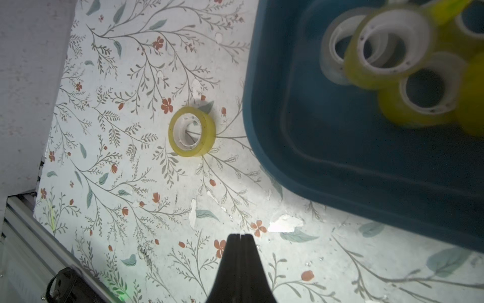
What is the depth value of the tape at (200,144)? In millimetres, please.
around 168 mm
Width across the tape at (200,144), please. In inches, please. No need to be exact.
around 2 in
